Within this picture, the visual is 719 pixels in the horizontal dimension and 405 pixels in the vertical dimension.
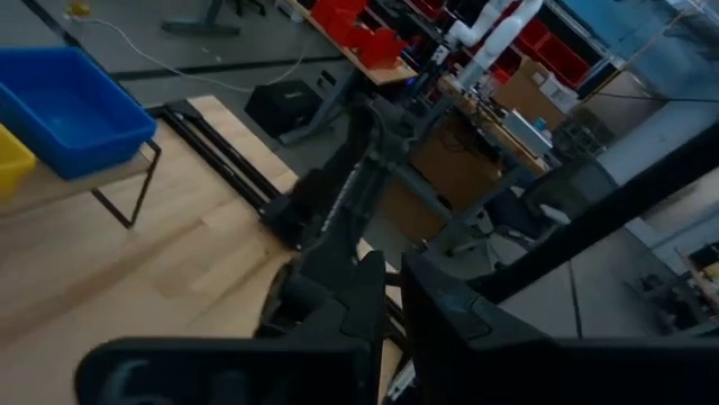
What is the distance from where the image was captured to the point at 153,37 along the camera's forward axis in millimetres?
2457

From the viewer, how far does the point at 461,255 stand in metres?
2.91

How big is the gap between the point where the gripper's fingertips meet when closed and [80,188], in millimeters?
475

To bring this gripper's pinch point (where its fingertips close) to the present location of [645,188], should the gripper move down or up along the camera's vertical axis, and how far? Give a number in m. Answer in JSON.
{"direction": "up", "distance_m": 0.043}

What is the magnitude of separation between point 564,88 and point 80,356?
2.71 m

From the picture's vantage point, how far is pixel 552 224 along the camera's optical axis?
108.50 inches

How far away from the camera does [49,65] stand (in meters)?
0.45

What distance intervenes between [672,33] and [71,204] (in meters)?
5.95

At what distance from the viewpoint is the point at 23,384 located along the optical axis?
40.7 centimetres

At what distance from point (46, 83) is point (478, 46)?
6.751ft

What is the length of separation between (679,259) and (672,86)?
2719 millimetres

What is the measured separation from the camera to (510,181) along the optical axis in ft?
7.36

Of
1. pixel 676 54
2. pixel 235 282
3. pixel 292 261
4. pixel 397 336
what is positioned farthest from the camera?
pixel 676 54

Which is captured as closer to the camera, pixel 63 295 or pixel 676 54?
pixel 63 295

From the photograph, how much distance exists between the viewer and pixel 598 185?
9.163 feet

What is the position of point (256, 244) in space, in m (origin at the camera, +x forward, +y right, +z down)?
(0.727, -0.210, 0.077)

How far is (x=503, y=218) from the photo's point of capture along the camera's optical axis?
277.2cm

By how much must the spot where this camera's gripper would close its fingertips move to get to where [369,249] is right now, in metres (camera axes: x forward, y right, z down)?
(0.822, 0.008, 0.091)

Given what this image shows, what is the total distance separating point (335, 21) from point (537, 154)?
141.1cm

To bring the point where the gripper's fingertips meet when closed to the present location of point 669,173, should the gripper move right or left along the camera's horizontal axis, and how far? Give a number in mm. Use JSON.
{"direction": "right", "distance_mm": 388}

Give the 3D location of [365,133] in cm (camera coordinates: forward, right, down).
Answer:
(44.3, 0.4, -8.8)

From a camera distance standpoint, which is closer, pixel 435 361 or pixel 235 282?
pixel 435 361

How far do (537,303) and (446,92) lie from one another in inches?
94.09

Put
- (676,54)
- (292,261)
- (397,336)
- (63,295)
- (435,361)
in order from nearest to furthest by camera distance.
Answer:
(435,361) → (292,261) → (63,295) → (397,336) → (676,54)

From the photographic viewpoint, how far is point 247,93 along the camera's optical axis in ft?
8.79

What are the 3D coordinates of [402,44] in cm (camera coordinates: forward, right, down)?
(222.3, 25.0, -98.9)

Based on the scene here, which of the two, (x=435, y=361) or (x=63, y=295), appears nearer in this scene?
(x=435, y=361)
